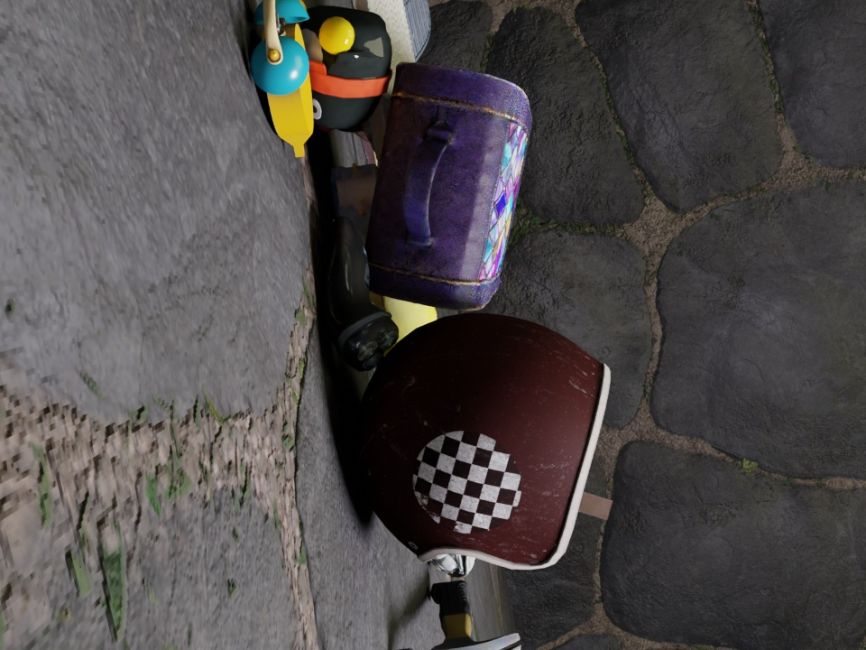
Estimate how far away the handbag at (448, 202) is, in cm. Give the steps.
Opposite edges: (469, 70), (423, 305)
True size ≈ 22.8 cm
Size in the image = √((469 − 423)² + (305 − 70)²) = 239 px
Focal length ≈ 830 px
Distance from the camera = focal length × true size ÷ size in the image = 830 × 22.8 ÷ 239 = 79.2 cm
